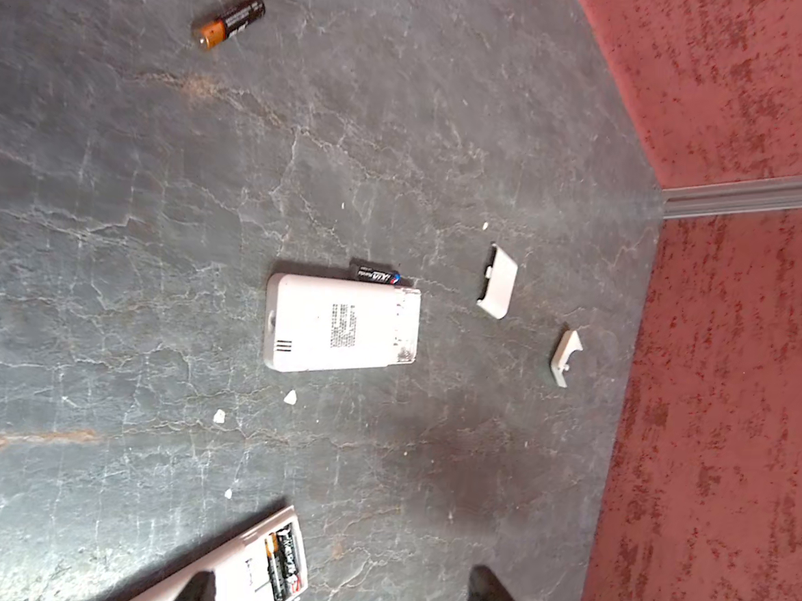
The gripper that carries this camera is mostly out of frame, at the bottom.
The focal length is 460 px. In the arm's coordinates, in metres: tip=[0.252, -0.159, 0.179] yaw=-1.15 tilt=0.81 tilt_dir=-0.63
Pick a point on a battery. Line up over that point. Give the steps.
Battery: pixel (212, 33)
Going straight down, the gripper lands at: (95, 419)
Offset right in the picture ~ 0.058 m
Offset up in the picture ~ 0.176 m
Picture right, in the arm's axes = (cos(yaw), sin(yaw)) = (cos(-1.15), sin(-1.15)) = (0.408, -0.913)
Picture up, in the arm's axes = (-sin(yaw), cos(yaw)) = (0.913, 0.408)
Move = offset right * picture right + offset up * picture up = 0.058 * (0.408, -0.913) + 0.176 * (0.913, 0.408) = (0.184, 0.019) m
Goal = tip + move = (0.252, -0.159) + (0.184, 0.019) = (0.436, -0.140) m
Length of the move = sqrt(0.184**2 + 0.019**2) = 0.185 m
Lined up already (within 0.02 m)? 0.185 >= 0.02, so no
